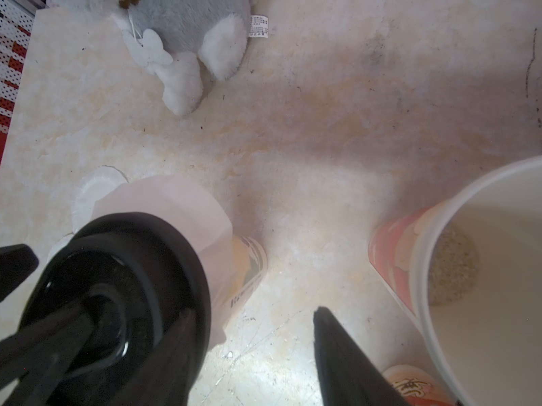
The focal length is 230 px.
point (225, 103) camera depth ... 29.7 cm
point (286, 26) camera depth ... 28.9 cm
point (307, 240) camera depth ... 26.0 cm
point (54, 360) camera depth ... 8.2 cm
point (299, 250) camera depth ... 26.0 cm
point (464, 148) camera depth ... 23.8 cm
